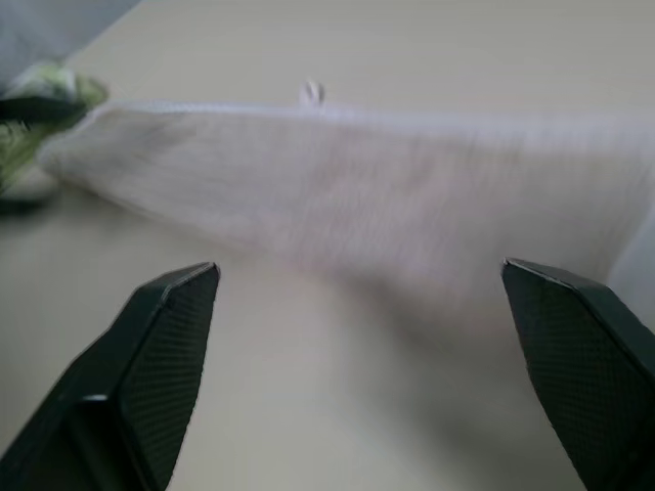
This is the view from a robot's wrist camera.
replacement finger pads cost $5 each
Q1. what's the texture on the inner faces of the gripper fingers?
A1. fine ridges

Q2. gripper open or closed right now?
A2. It's open, with a wide gap between the fingers.

Q3. Let me know the depth of the spot at pixel (595, 344). (in centimetres)
A3. 6.7 cm

Q4. Seen from the camera, which is farther off, the towel located at (358, 195) or the spot at pixel (211, 143)?
A4. the spot at pixel (211, 143)

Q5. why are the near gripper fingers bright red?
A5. they aren't, they're black

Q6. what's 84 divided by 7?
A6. 84 divided by 7 is 12.

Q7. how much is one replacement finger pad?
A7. $5

Q8. I want to know how far the spot at pixel (407, 308) is from the camera. (in centimetres)
A8. 15.4 cm

